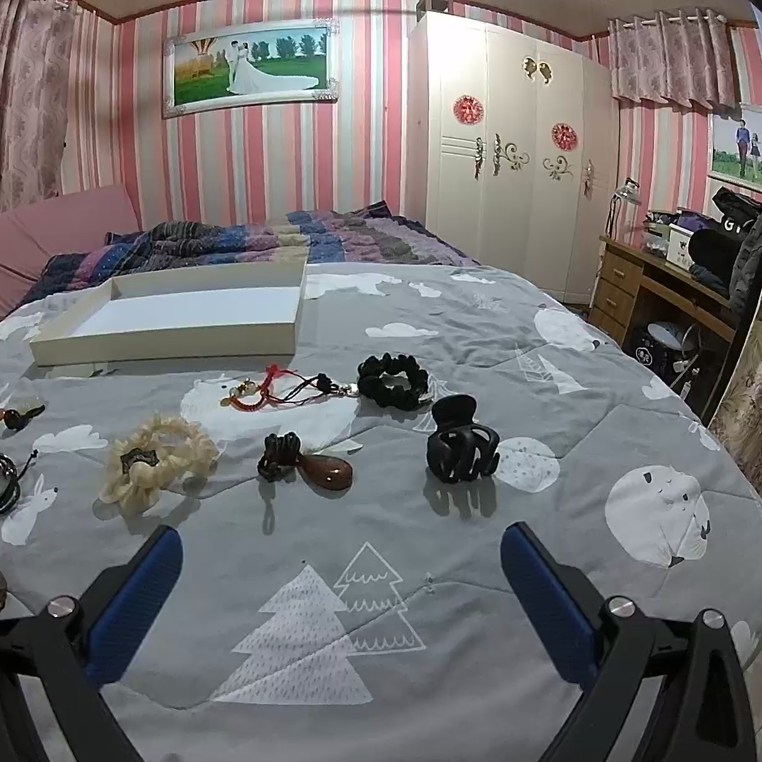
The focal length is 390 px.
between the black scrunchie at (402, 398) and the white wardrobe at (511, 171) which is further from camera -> The white wardrobe.
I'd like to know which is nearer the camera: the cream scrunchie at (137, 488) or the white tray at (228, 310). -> The cream scrunchie.
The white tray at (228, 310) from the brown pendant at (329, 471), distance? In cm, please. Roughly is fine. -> 32 centimeters.
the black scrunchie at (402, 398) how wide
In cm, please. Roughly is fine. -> 6 centimeters.
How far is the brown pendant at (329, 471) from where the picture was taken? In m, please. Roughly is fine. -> 0.24 meters.
